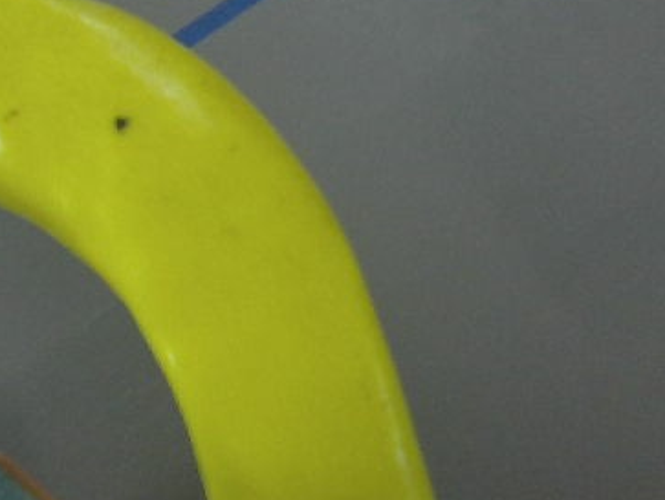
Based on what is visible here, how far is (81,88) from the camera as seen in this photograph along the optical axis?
0.436 feet

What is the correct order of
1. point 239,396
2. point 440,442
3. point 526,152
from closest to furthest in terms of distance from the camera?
point 239,396
point 440,442
point 526,152

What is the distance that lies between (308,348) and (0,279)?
0.829ft

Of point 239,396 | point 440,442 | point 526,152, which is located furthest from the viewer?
point 526,152

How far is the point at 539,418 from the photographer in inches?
12.49

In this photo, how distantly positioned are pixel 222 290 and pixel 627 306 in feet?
0.783

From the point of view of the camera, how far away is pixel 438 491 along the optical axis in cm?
31.2

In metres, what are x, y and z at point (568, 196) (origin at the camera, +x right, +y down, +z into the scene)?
(0.092, -0.021, 0.338)

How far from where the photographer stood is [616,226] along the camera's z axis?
0.334 metres

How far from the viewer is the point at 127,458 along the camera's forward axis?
31.9 cm

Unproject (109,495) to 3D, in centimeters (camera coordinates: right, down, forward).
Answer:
(-8.3, 9.1, 31.6)

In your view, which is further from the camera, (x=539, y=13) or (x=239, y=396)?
(x=539, y=13)

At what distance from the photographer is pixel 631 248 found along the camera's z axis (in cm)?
33.2

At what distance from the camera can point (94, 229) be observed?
0.130 meters

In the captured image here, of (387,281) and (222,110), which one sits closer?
(222,110)

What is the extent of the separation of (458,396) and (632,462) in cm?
6.4

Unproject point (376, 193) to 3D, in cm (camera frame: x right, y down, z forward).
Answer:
(1.8, -2.3, 34.1)

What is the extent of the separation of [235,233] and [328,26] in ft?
0.832

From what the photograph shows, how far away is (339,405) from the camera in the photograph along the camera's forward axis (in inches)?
4.82

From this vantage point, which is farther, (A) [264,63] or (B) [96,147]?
(A) [264,63]

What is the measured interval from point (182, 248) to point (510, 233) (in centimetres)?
22.9

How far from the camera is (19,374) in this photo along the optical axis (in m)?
0.329

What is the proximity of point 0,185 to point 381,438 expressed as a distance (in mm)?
73
